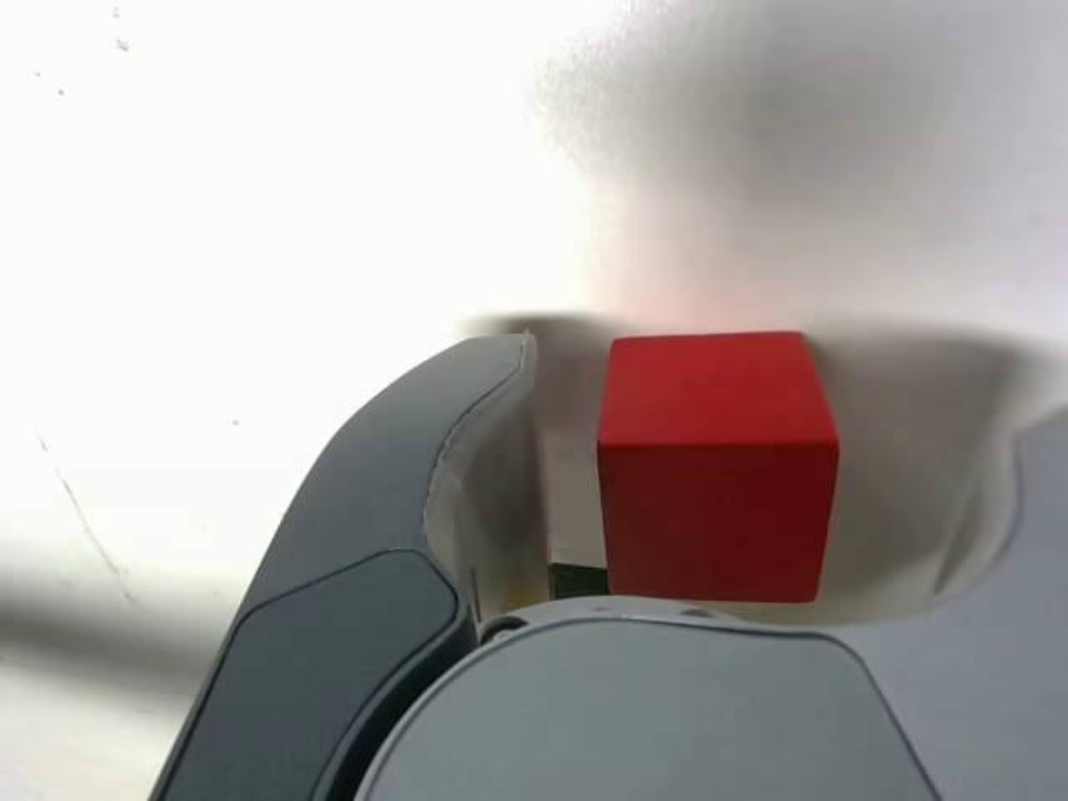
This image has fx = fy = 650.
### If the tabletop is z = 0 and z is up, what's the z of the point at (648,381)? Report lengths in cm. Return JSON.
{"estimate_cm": 2.1}

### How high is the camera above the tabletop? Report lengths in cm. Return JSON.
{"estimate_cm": 12.9}

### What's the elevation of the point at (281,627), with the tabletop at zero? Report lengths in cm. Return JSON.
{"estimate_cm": 9.1}

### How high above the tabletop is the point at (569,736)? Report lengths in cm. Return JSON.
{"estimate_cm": 10.1}

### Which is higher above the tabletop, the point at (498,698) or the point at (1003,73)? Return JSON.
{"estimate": "point at (498,698)"}

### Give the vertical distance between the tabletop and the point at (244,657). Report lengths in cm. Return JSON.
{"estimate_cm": 9.5}

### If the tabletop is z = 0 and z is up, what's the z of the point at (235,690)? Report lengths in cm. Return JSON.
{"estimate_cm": 9.8}

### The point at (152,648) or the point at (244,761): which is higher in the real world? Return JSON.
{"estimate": "point at (244,761)"}

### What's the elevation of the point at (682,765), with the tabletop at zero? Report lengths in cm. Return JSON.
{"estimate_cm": 10.2}

